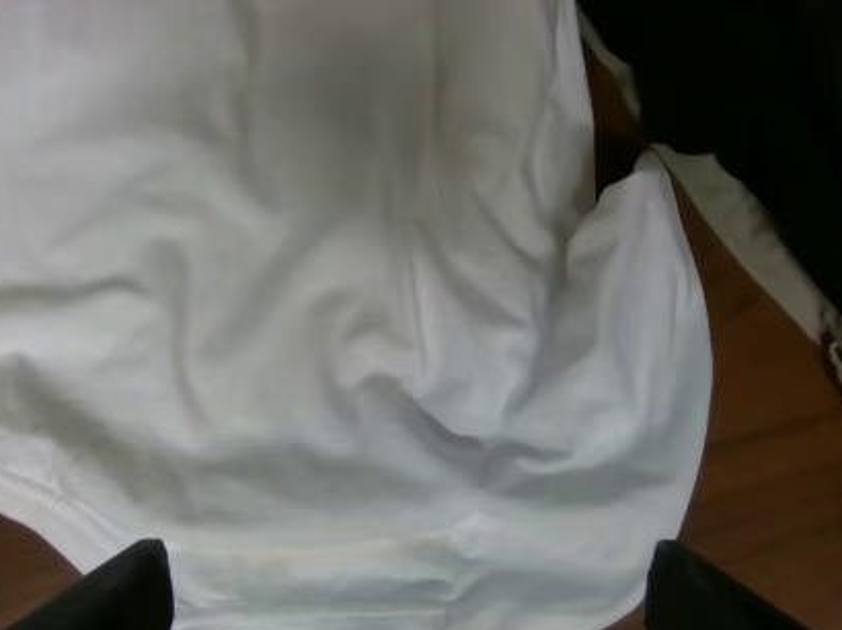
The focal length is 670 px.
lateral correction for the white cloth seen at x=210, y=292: left
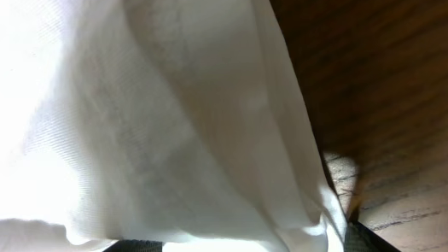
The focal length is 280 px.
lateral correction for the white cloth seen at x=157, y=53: left
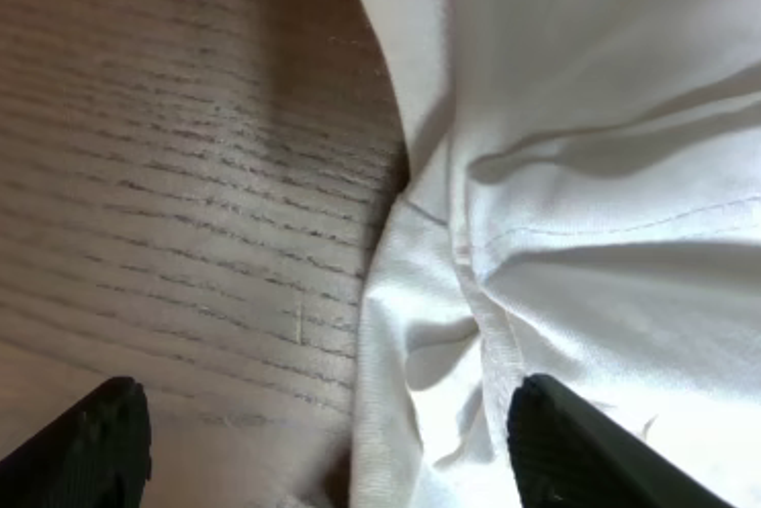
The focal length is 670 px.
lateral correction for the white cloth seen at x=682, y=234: right
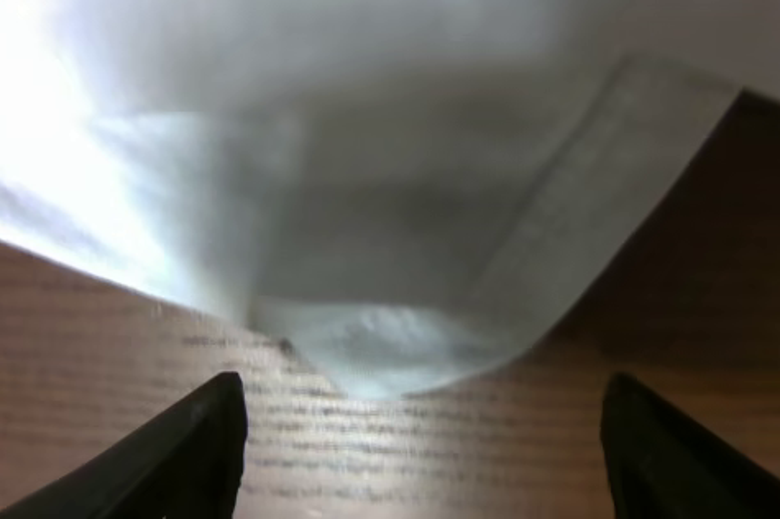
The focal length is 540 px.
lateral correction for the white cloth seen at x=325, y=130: left
